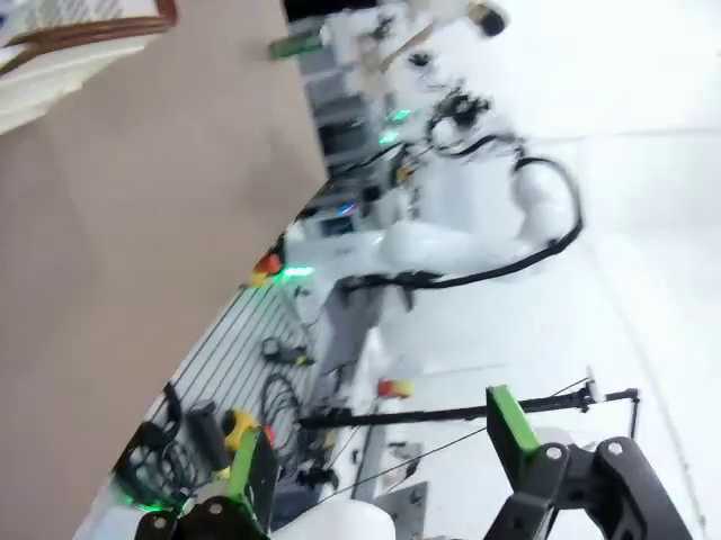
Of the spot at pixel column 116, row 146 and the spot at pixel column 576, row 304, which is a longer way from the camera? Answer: the spot at pixel column 576, row 304
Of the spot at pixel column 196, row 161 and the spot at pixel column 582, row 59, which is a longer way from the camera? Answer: the spot at pixel column 582, row 59
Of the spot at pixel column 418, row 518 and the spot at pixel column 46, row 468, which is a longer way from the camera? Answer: the spot at pixel column 418, row 518
